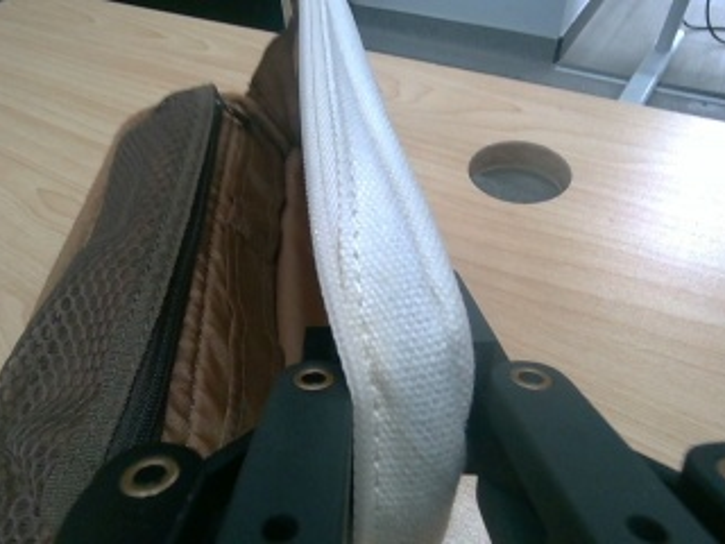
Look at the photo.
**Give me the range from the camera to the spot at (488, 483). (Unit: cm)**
~7 cm

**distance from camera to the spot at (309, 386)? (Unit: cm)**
~7 cm

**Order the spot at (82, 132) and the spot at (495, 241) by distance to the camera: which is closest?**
the spot at (495, 241)

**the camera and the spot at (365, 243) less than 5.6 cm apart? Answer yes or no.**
no

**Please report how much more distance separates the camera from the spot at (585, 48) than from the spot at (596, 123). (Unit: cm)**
~129 cm

